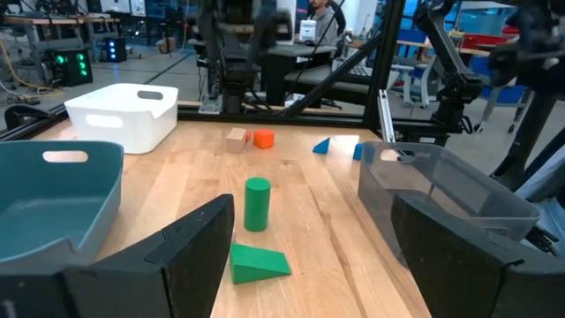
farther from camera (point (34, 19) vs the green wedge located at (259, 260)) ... point (34, 19)
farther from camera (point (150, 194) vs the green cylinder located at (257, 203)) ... point (150, 194)
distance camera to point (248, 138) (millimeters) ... 609
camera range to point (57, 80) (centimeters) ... 350.7
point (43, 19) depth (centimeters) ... 329.0
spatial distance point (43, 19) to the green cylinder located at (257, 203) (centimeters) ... 439.6
